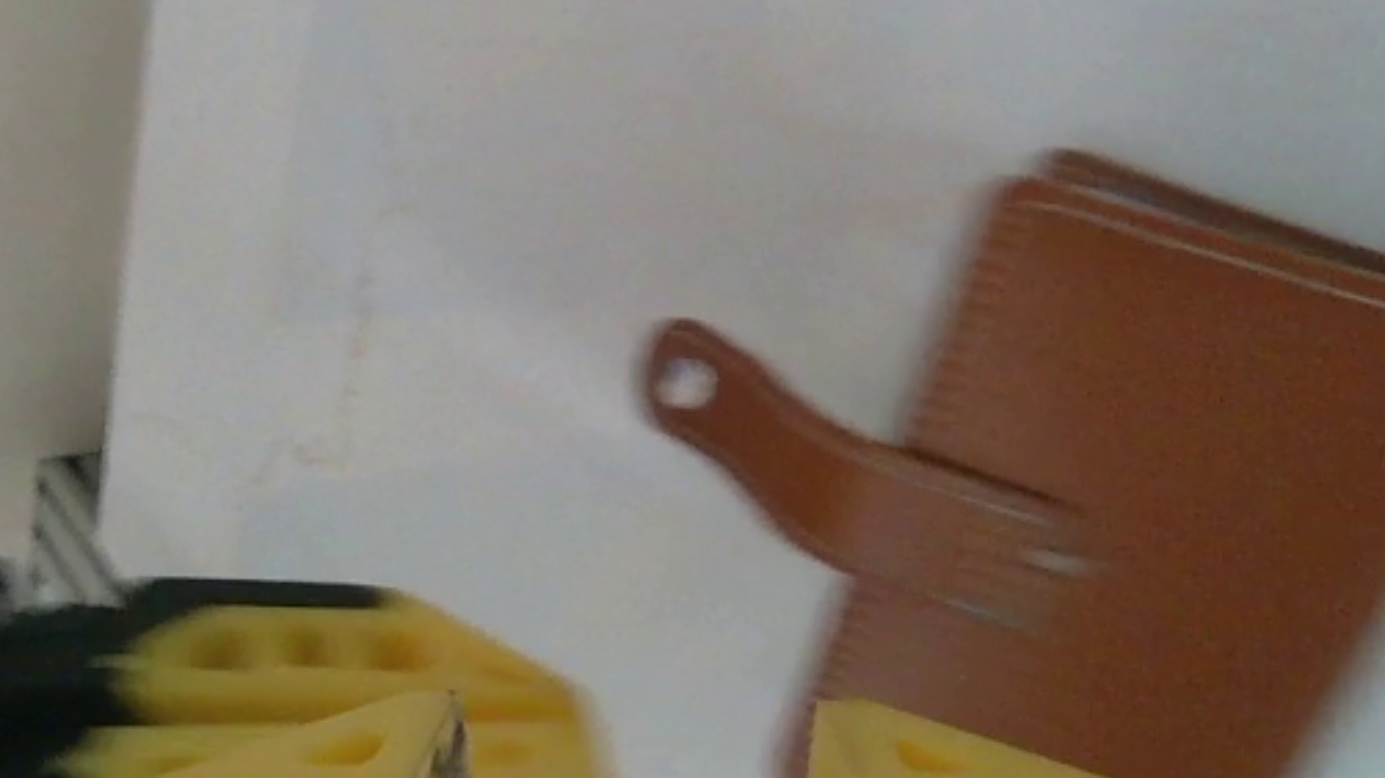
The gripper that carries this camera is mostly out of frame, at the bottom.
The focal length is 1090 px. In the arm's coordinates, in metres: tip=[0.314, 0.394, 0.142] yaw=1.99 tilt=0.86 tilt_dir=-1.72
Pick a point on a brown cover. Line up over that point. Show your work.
Brown cover: at (1196, 415)
Where the gripper would land: (1034, 582)
Error right in the image ≈ 0.018 m
Error up in the image ≈ 0.024 m
Image right, in the arm's axes = (cos(yaw), sin(yaw)) = (cos(1.99), sin(1.99)) = (-0.407, 0.913)
Image up, in the arm's axes = (-sin(yaw), cos(yaw)) = (-0.913, -0.407)
Move = error right × image right + error up × image up = 0.018 × (-0.407, 0.913) + 0.024 × (-0.913, -0.407) = (-0.029, 0.007) m
New position = tip + move = (0.314, 0.394) + (-0.029, 0.007) = (0.285, 0.401) m
Length of the move = √((-0.029)² + 0.007²) = 0.030 m
Already lined up (within 0.02 m)? 0.030 ≥ 0.02, so no
